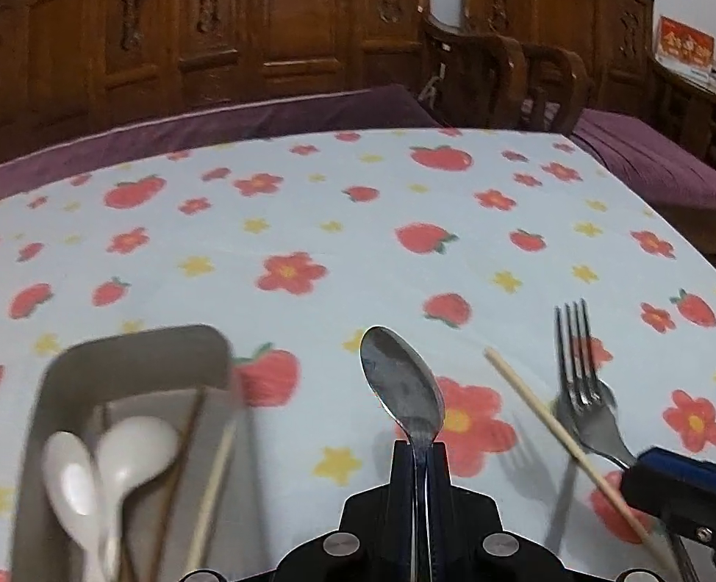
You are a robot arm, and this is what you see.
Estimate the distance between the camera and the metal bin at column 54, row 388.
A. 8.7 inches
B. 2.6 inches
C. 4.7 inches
A
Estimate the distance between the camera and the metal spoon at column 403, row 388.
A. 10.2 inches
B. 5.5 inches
B
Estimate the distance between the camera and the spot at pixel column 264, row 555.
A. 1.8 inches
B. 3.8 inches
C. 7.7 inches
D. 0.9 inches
C
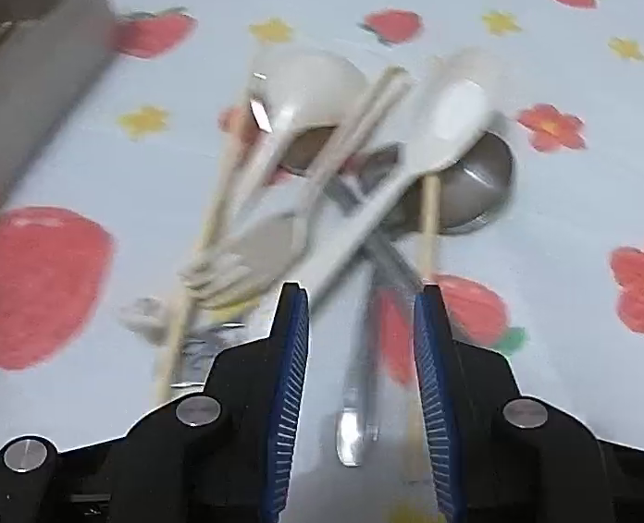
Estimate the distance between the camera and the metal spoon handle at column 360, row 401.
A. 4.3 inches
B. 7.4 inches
B
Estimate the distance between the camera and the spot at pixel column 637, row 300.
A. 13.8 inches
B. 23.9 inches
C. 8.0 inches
C
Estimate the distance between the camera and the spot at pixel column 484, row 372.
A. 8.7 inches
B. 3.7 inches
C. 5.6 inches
B
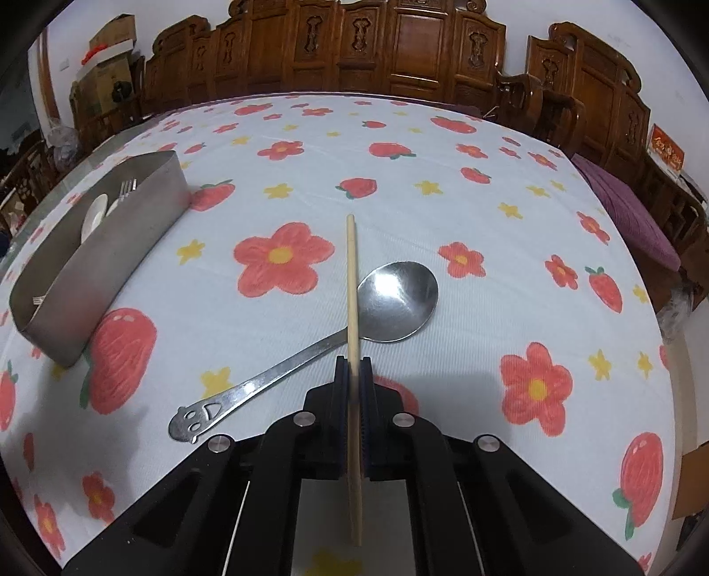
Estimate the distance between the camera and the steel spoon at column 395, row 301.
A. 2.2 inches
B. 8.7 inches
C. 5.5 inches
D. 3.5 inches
C
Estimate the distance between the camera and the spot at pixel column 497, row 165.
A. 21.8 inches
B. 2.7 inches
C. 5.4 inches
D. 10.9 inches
D
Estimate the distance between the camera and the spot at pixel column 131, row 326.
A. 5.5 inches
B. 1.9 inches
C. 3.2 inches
A
